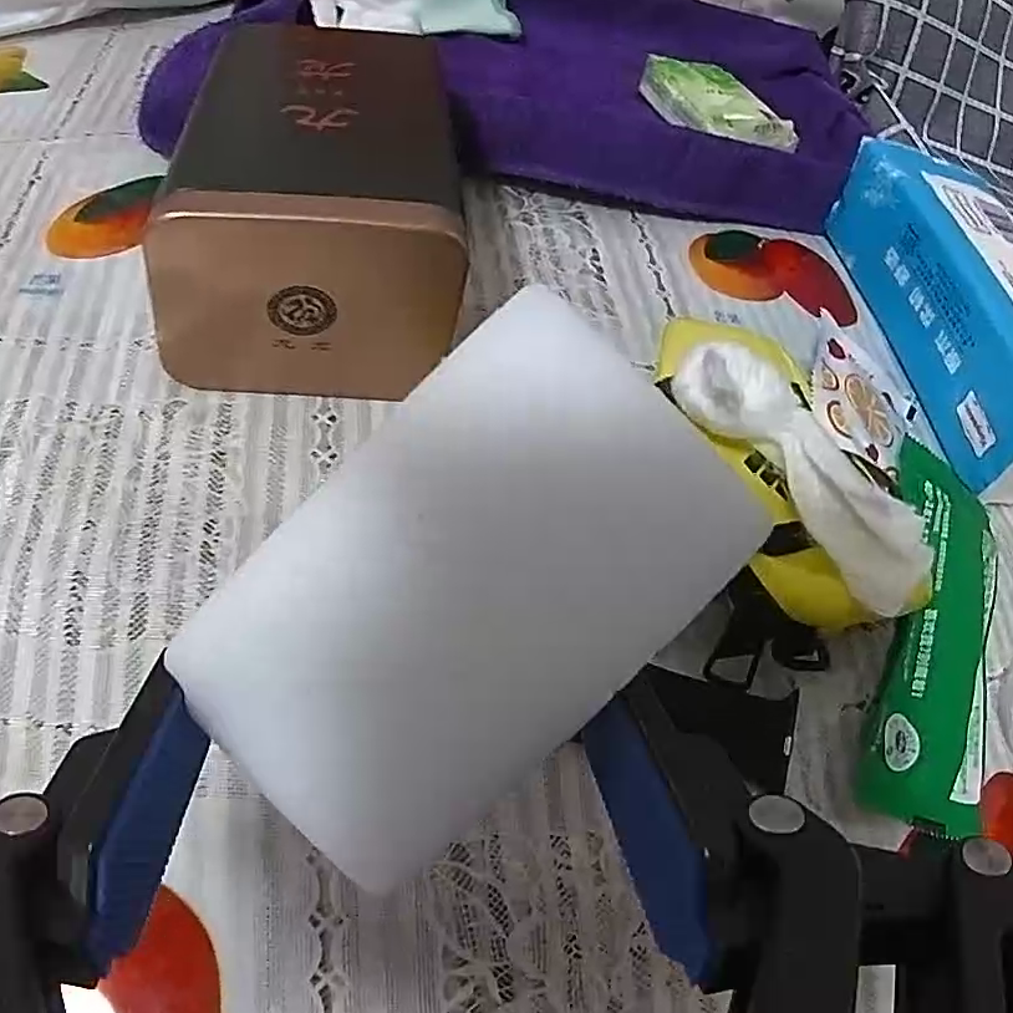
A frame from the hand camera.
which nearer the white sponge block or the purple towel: the white sponge block
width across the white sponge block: 46 millimeters
